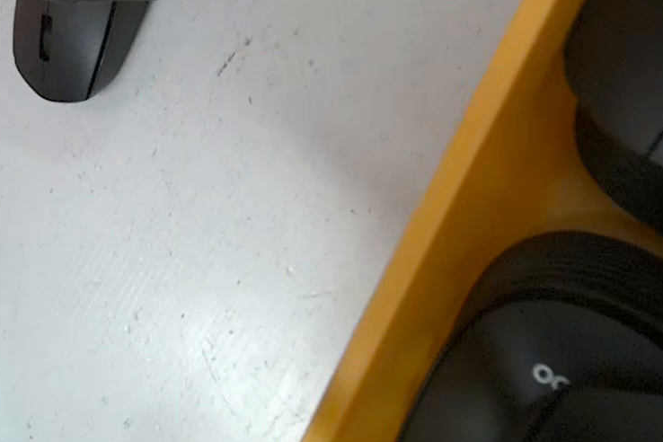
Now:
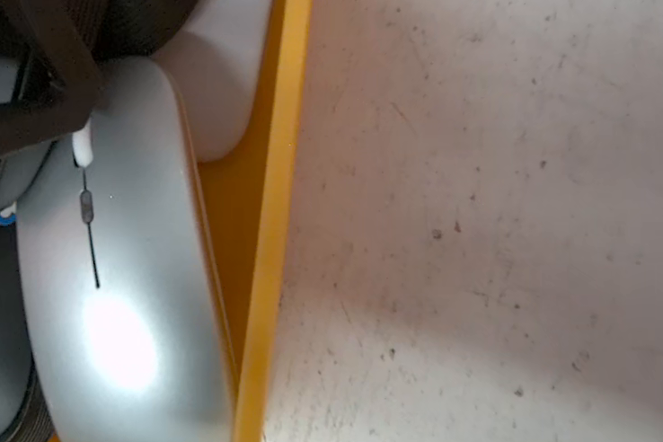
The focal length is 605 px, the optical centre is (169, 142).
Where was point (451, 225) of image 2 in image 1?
out of view
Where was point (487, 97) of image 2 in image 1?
out of view
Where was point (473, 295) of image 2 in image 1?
out of view
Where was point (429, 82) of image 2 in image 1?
out of view
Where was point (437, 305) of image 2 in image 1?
out of view
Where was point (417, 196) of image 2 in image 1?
out of view
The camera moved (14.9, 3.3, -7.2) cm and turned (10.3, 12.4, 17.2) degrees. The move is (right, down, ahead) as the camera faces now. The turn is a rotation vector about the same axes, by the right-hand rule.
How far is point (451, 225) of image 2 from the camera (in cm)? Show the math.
Match in image 1: out of view, so can't triangulate
Depth by eye: about 18.6 cm
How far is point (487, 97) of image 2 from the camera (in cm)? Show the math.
Match in image 1: out of view, so can't triangulate
Depth by eye: about 18.8 cm
